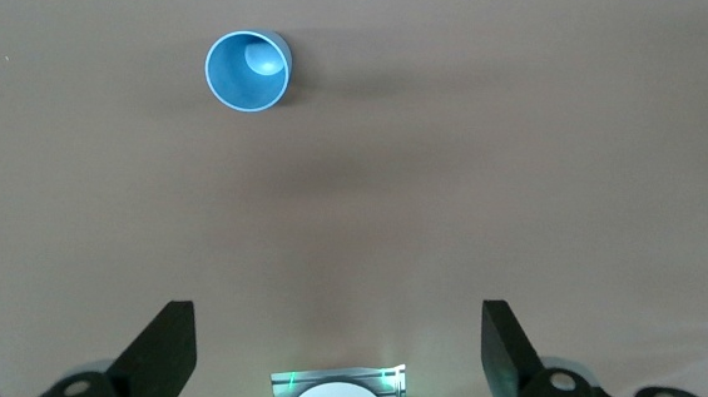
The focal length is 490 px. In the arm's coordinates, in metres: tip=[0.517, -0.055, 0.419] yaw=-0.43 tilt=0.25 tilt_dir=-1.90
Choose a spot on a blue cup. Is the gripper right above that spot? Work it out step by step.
Blue cup: at (248, 64)
Where the gripper would land: (351, 61)
Offset right in the picture ≈ -0.118 m
Offset up in the picture ≈ 0.001 m
Picture right, in the arm's axes = (cos(yaw), sin(yaw)) = (cos(-0.43), sin(-0.43)) = (0.909, -0.417)
Picture up, in the arm's axes = (-sin(yaw), cos(yaw)) = (0.417, 0.909)
Move = offset right × picture right + offset up × picture up = -0.118 × (0.909, -0.417) + 0.001 × (0.417, 0.909) = (-0.107, 0.050) m
New position = tip + move = (0.517, -0.055) + (-0.107, 0.050) = (0.410, -0.005) m
Distance to move = √((-0.107)² + 0.050²) = 0.118 m
Lined up (within 0.02 m)? 0.118 ≥ 0.02, so no
